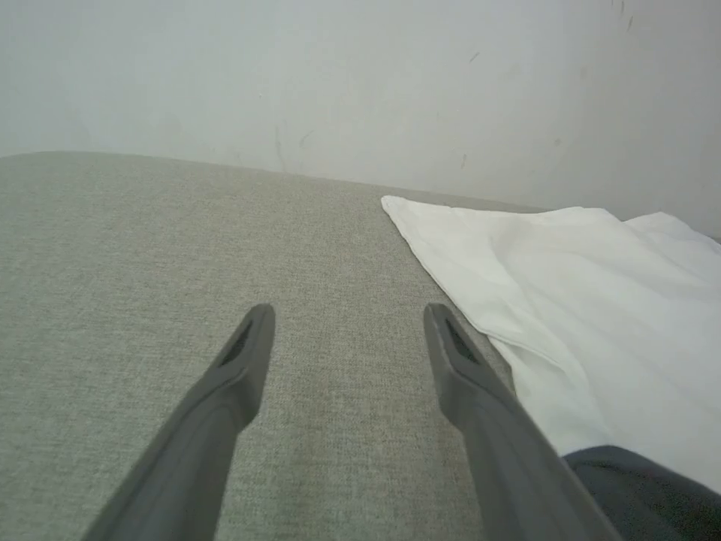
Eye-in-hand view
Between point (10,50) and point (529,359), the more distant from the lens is point (10,50).
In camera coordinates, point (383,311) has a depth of 20.1 cm.
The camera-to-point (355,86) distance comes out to 46.5 cm.
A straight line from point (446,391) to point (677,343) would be 20.8 cm long.
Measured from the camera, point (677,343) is 20.9 cm away.
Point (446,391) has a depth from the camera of 8.2 cm.
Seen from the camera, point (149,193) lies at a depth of 29.2 cm.
